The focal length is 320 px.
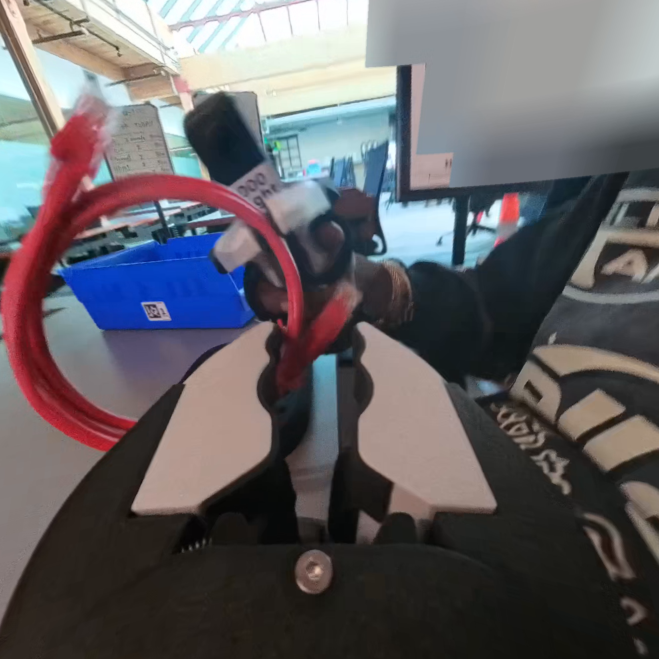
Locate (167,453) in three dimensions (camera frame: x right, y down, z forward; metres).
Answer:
(-0.037, 0.028, 0.069)

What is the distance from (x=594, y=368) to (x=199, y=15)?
24.004 feet

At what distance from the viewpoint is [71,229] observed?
106 millimetres

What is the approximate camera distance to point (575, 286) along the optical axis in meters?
0.23

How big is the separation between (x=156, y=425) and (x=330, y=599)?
5.6 cm

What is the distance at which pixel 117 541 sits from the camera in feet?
0.17

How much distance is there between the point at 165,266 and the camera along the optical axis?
41.0 cm

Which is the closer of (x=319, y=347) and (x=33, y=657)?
(x=33, y=657)

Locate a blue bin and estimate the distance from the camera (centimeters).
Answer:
(149, 286), 43.5 centimeters

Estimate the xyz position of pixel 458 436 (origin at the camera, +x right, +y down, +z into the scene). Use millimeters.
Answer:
(30, 26, 76)

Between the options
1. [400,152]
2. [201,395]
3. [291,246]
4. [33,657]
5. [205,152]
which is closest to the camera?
[33,657]

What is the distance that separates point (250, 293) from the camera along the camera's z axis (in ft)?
0.60

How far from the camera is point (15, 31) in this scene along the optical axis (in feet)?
10.99

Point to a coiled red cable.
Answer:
[23,319]

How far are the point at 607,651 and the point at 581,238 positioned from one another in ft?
0.95

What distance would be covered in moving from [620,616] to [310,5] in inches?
269.79

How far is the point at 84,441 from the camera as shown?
4.57 inches

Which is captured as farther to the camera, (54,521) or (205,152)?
(205,152)

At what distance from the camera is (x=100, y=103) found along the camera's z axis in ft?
0.34
